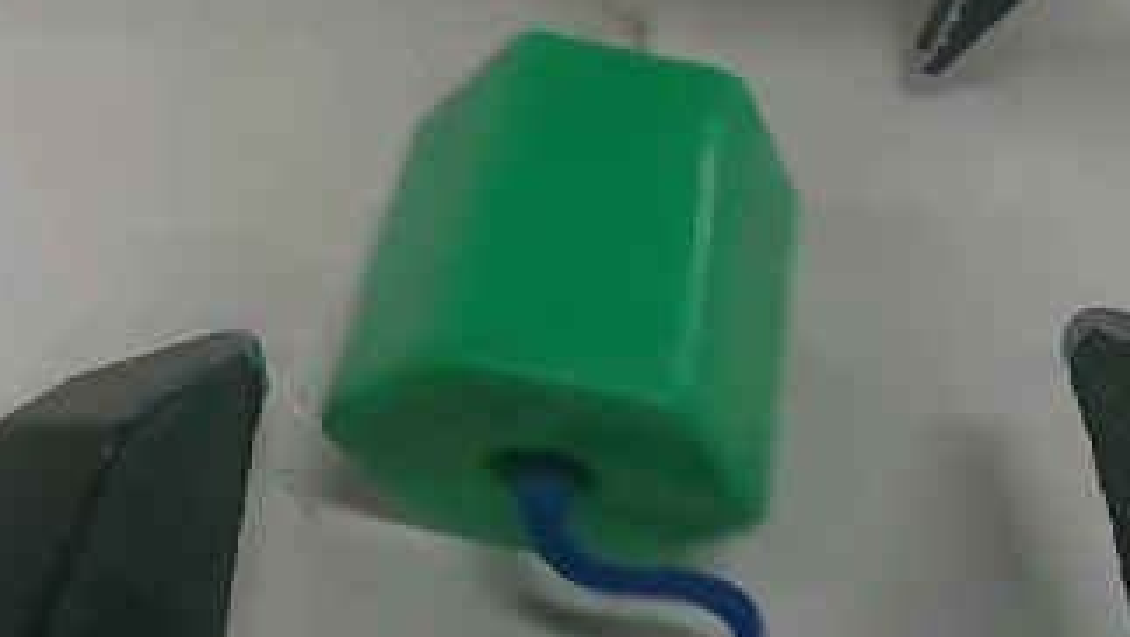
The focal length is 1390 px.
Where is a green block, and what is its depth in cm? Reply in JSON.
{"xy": [578, 292], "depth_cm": 8.9}
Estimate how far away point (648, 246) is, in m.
0.091
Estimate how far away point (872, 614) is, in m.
0.100
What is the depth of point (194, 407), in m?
0.086
